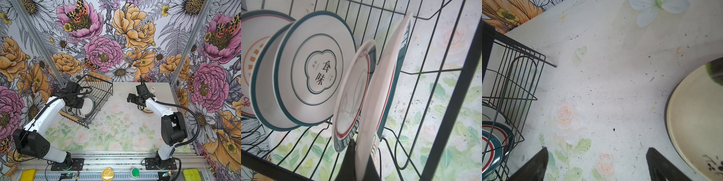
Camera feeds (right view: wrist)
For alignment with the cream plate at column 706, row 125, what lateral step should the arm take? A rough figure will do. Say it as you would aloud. Right fifteen centimetres.
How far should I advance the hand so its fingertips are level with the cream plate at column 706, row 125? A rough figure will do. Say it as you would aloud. Four centimetres.
